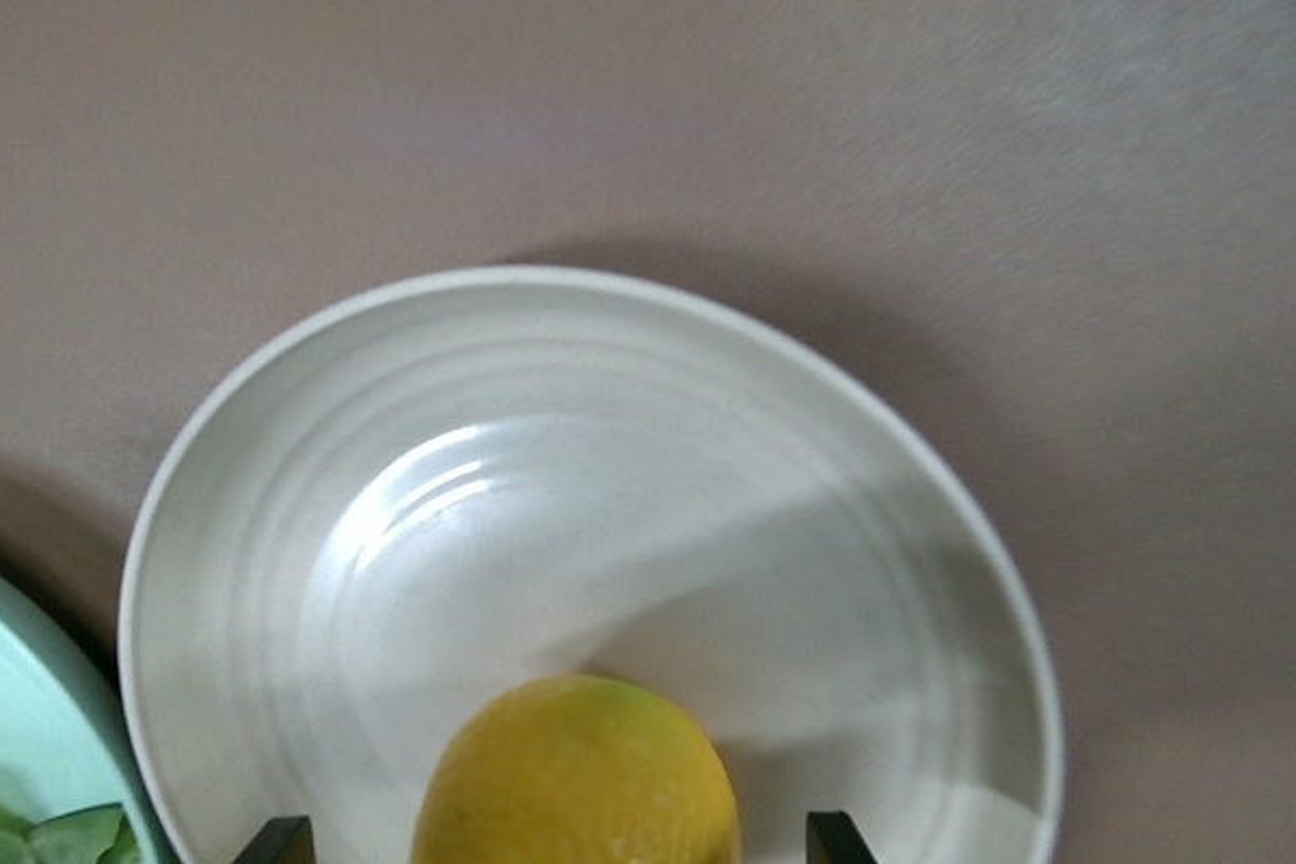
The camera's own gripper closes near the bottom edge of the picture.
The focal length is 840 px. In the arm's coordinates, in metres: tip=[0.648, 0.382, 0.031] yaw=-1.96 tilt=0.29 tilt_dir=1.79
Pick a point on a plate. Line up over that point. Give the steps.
Plate: pixel (569, 487)
Spot straight below the gripper: (563, 826)
Error right in the picture ≈ -0.002 m
Error up in the picture ≈ 0.064 m
Picture right, in the arm's axes = (cos(yaw), sin(yaw)) = (cos(-1.96), sin(-1.96)) = (-0.379, -0.925)
Picture up, in the arm's axes = (-sin(yaw), cos(yaw)) = (0.925, -0.379)
Move = error right * picture right + error up * picture up = -0.002 * (-0.379, -0.925) + 0.064 * (0.925, -0.379) = (0.060, -0.022) m
Target = tip + move = (0.648, 0.382) + (0.060, -0.022) = (0.708, 0.360) m
Distance to move = sqrt(0.060^2 + (-0.022)^2) = 0.064 m
Lined up to begin with (within 0.02 m)? 0.064 >= 0.02, so no
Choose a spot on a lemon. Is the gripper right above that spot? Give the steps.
Lemon: pixel (573, 854)
Spot straight below the gripper: (563, 826)
Error right in the picture ≈ 0.008 m
Error up in the picture ≈ 0.011 m (measured in the arm's xy plane; from this camera angle, the point appears below the landing spot)
Picture right, in the arm's axes = (cos(yaw), sin(yaw)) = (cos(-1.96), sin(-1.96)) = (-0.379, -0.925)
Picture up, in the arm's axes = (-sin(yaw), cos(yaw)) = (0.925, -0.379)
Move = error right * picture right + error up * picture up = 0.008 * (-0.379, -0.925) + 0.011 * (0.925, -0.379) = (0.007, -0.012) m
Target = tip + move = (0.648, 0.382) + (0.007, -0.012) = (0.655, 0.370) m
Distance to move = sqrt(0.007^2 + (-0.012)^2) = 0.014 m
Lined up (within 0.02 m)? 0.014 < 0.02, so yes
